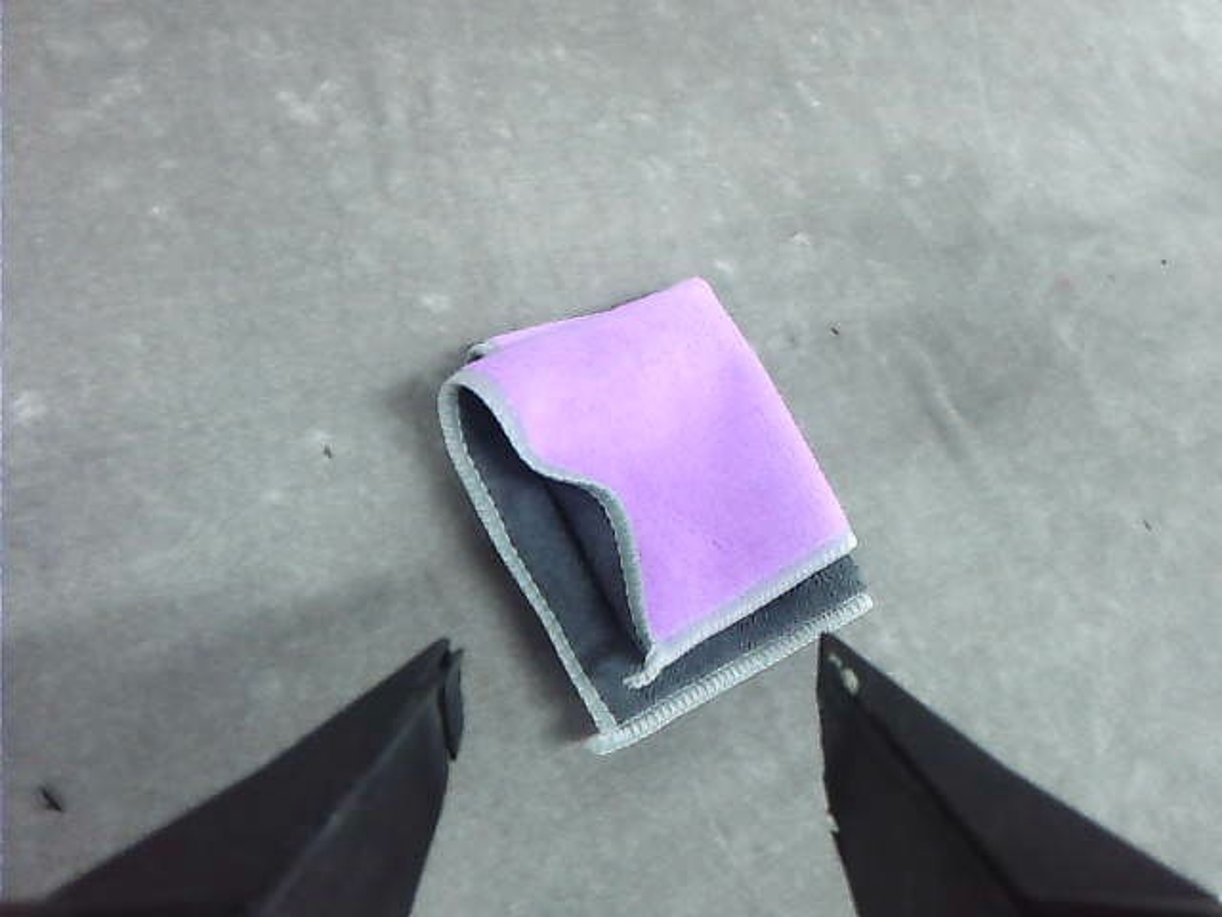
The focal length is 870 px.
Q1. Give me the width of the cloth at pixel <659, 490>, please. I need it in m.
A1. Approximately 0.114 meters

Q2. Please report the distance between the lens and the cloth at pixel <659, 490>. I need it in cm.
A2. Approximately 28.1 centimeters

